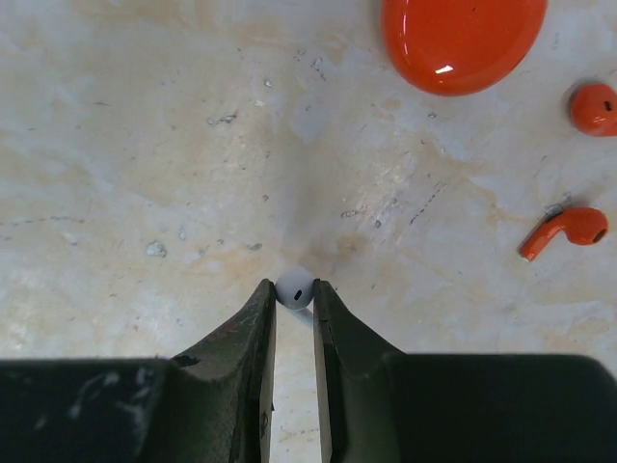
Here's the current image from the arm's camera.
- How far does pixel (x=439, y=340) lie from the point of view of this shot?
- 18.3 cm
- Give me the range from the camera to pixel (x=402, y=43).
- 11.6 cm
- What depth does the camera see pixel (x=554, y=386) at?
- 3.2 cm
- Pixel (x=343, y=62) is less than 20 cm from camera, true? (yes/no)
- yes
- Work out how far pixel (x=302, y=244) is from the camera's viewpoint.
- 16.3 cm
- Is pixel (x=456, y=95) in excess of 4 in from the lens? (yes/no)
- yes
